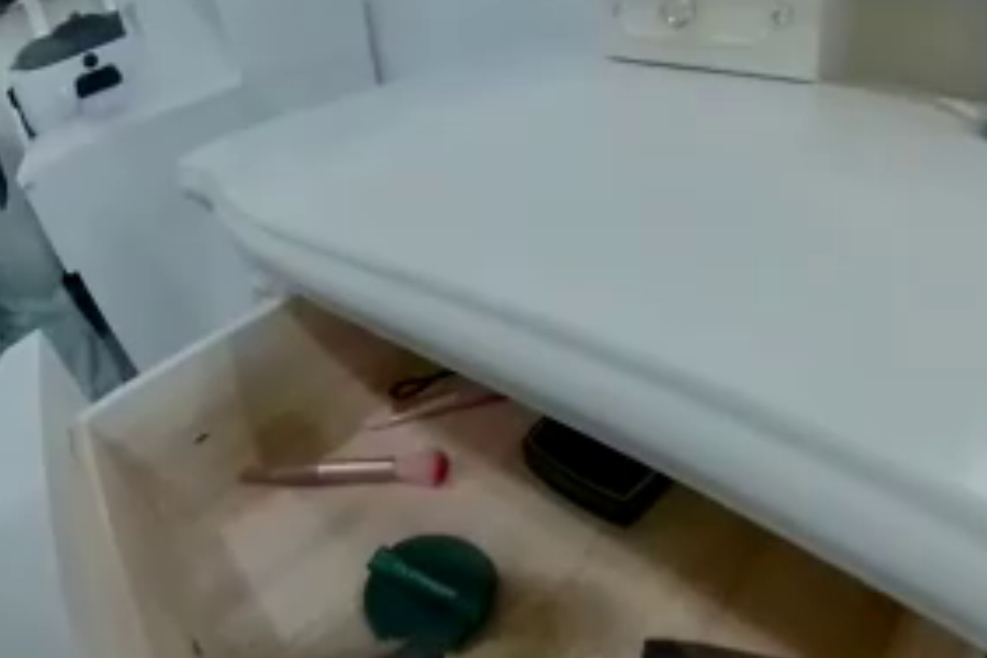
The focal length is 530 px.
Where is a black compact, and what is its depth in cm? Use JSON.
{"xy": [600, 474], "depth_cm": 22.9}
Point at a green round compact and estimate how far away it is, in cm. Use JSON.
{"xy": [428, 586], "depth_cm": 19.4}
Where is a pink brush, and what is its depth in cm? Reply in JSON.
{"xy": [337, 474], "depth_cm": 25.2}
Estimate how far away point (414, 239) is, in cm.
15.2
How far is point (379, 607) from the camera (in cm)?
19.5
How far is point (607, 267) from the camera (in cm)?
13.1
